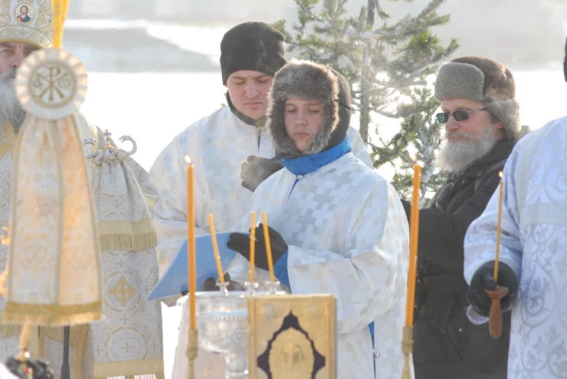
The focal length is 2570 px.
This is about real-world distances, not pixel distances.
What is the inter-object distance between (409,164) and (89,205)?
20.3 metres

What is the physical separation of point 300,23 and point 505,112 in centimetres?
1587

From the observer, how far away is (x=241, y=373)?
6.41 m

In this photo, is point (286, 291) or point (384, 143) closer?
point (286, 291)

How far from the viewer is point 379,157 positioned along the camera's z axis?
26109 millimetres

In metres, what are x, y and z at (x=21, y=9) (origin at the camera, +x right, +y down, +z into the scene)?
(-1.24, -0.85, 12.16)

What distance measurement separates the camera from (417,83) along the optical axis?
2675 cm

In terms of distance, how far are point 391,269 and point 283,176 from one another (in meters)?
1.22

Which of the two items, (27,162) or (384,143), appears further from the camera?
(384,143)

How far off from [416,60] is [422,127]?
1.15 metres

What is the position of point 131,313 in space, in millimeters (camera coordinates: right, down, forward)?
(-713, 581, 12055)

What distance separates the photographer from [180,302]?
7.77 meters

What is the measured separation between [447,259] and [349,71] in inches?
585

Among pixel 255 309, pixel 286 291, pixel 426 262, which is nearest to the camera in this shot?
pixel 255 309

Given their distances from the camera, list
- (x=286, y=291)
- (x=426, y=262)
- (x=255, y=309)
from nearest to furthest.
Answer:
(x=255, y=309) → (x=286, y=291) → (x=426, y=262)

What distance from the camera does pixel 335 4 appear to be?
1040 inches

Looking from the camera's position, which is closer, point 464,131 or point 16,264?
point 16,264

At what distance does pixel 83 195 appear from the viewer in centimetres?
636

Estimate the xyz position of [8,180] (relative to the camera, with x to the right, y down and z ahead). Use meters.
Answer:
(-1.28, -0.04, 11.95)

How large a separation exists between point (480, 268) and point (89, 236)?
1.81 m

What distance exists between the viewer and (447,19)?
89.9 ft

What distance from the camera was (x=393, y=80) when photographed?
26406 mm

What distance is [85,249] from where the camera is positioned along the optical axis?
6.35 metres
